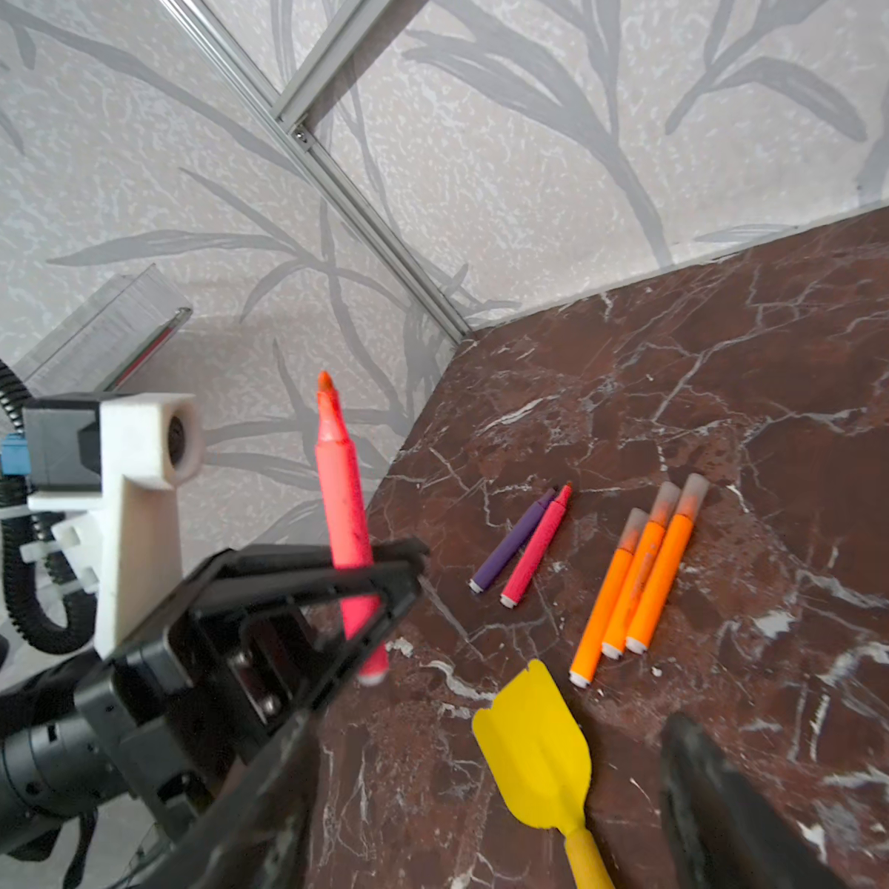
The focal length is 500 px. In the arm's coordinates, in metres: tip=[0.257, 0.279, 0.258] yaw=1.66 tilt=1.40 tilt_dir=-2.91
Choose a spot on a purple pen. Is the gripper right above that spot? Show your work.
Purple pen: pixel (509, 543)
Where the gripper would land: below the image
Error right in the image ~ -0.146 m
Error up in the image ~ 0.272 m
Image right, in the arm's axes = (cos(yaw), sin(yaw)) = (cos(1.66), sin(1.66)) = (-0.089, 0.996)
Image up, in the arm's axes = (-sin(yaw), cos(yaw)) = (-0.996, -0.089)
Move = error right * image right + error up * image up = -0.146 * (-0.089, 0.996) + 0.272 * (-0.996, -0.089) = (-0.258, -0.170) m
Target = tip + move = (0.257, 0.279) + (-0.258, -0.170) = (-0.001, 0.109) m
Distance to move = sqrt((-0.258)**2 + (-0.170)**2) = 0.309 m
Lined up (within 0.02 m)? 0.309 >= 0.02, so no
